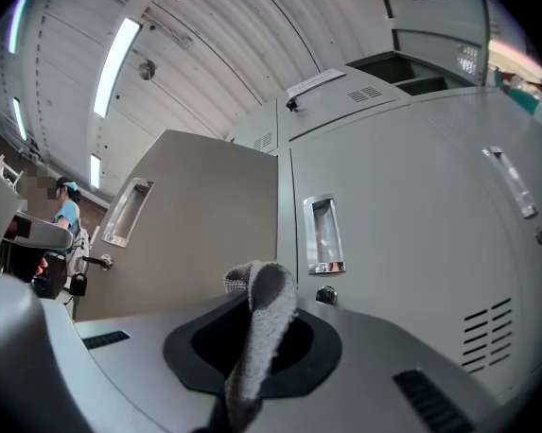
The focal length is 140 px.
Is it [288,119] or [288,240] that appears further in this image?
[288,119]

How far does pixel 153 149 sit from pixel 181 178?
0.10 meters

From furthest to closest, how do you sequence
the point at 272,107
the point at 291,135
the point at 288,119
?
the point at 272,107 → the point at 288,119 → the point at 291,135

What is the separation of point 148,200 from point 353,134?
0.34m

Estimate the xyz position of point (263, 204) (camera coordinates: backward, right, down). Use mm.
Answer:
(-230, -12, -19)

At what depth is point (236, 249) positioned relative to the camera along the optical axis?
180 millimetres

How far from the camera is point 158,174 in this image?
186 millimetres

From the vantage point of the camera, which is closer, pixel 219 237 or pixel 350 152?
pixel 219 237

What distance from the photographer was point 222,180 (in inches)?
8.85

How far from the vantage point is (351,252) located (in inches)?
5.58

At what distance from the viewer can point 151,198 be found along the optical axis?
16.6 cm

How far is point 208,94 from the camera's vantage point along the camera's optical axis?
49.78 inches

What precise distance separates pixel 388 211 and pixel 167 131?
1.307ft

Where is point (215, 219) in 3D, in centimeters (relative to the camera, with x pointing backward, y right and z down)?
(-18.8, -7.7, 0.4)

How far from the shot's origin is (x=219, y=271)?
159mm

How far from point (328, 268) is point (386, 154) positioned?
17.4 centimetres

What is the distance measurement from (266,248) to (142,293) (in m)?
0.17

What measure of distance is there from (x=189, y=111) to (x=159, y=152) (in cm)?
188.3

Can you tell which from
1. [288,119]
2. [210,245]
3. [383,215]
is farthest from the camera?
[288,119]

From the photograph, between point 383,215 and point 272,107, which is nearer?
point 383,215

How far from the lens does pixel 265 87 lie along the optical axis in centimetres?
128.0

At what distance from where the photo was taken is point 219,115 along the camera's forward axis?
59.84 inches

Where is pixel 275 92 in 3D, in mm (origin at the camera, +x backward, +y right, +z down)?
(-1332, 78, -1413)
